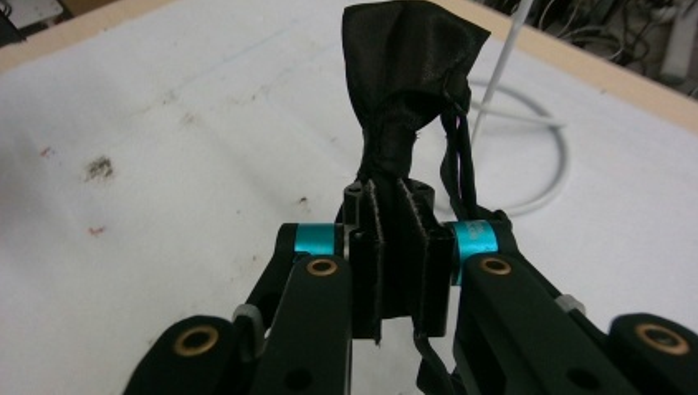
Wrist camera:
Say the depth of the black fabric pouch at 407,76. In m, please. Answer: 0.092 m
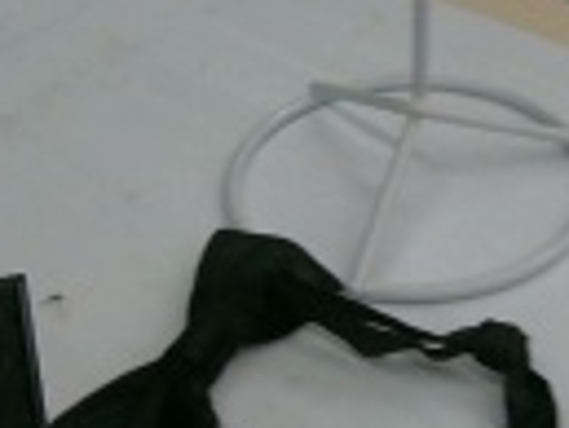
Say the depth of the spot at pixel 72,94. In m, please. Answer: 0.431 m
